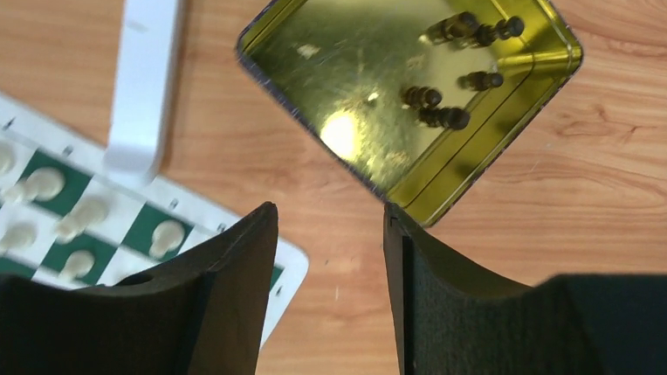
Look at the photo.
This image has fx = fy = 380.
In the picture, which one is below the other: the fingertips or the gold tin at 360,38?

The fingertips appear below the gold tin at 360,38 in the picture.

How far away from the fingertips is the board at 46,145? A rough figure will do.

The board at 46,145 sits 8 inches from the gripper's fingertips.

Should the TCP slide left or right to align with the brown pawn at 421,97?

From the hand's current position, the brown pawn at 421,97 is to the right.

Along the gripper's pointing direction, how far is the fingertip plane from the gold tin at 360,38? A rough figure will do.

Counting only the direction the gripper points, the gold tin is ahead of the jaw tips by 6 inches.

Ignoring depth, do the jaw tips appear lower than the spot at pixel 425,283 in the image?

No.

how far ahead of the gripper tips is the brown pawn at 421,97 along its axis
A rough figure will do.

Along the gripper's pointing direction, the brown pawn at 421,97 lies ahead of the fingertips by 5 inches.

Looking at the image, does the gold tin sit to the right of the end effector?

yes

